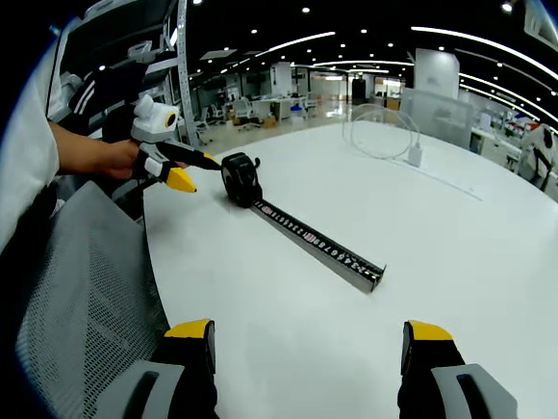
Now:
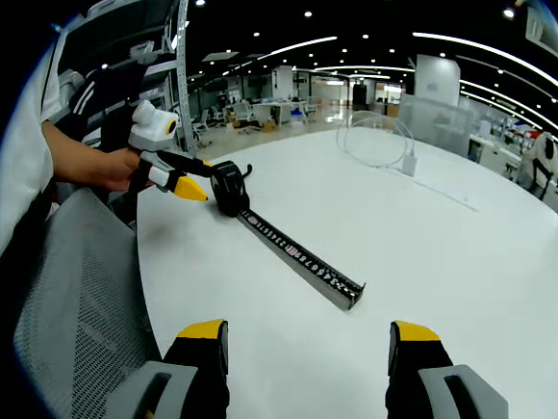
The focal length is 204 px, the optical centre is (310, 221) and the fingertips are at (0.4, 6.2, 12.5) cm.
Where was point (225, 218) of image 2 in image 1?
[238, 209]
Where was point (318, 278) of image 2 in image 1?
[339, 263]
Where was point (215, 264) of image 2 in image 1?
[228, 254]
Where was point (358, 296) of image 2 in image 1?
[379, 278]
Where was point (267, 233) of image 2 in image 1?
[284, 222]
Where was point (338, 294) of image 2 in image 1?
[359, 277]
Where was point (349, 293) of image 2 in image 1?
[371, 276]
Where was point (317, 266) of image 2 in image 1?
[337, 251]
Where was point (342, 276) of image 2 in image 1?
[363, 260]
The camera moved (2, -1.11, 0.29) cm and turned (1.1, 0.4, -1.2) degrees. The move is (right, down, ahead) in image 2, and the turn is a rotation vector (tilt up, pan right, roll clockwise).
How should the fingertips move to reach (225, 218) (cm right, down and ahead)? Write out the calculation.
Same point in image 1: (238, 209)
Lens distortion: too large to triangulate
Depth ≈ 32.9 cm
Right of the camera ≈ -14.5 cm
Down from the camera ≈ -0.6 cm
Offset = (right, down, depth) - fingertips = (-14.5, -0.6, 32.9) - (0.4, 6.2, 12.5) = (-14.9, -6.8, 20.4) cm
Is that point where the fingertips would close? no
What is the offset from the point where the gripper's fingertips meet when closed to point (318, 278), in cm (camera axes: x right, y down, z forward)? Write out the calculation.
Same point in image 1: (339, 263)
Lens distortion: small
Corrected for the turn = (339, 263) rotated by (-1.1, -0.4, 1.2) degrees = (337, 268)
Disparity in x = 337 - 318 = 19 px
Pixels from centre = 337 - 310 = 27 px
Depth = (focal length * move right - pixels from centre * move ahead) / disparity = (204 * 2 - 27 * 0.29) / 19 = (408 - 7.83) / 19 = 400.17 / 19 = 21.1 cm
Right of the camera ≈ 0.9 cm
Down from the camera ≈ 6.1 cm
Offset = (right, down, depth) - fingertips = (0.9, 6.1, 21.1) - (0.4, 6.2, 12.5) = (0.5, -0.1, 8.6) cm
Is that point where the fingertips would close? no
